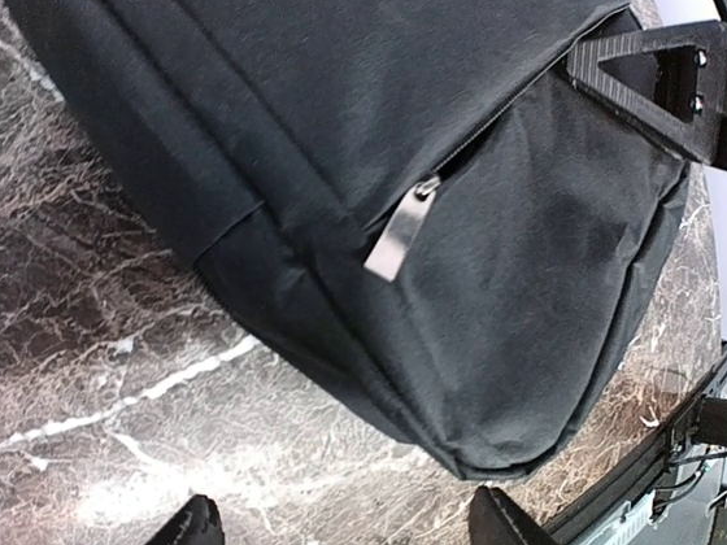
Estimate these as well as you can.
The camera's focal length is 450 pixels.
When the spot at pixel (255, 152) and the spot at pixel (549, 306) are compared by camera distance, the farther is the spot at pixel (549, 306).
When the spot at pixel (229, 485) and the spot at pixel (480, 530) are compared by distance to the camera, the closer is the spot at pixel (480, 530).
The camera is separated from the spot at pixel (14, 484) by fourteen centimetres.
Relative to the camera, the spot at pixel (123, 267) sits at a depth of eighteen centimetres.
In camera coordinates, the spot at pixel (51, 283) has a depth of sixteen centimetres.
Measured in 3D, the distance from the spot at pixel (549, 306) to the spot at pixel (480, 530) is ten centimetres.
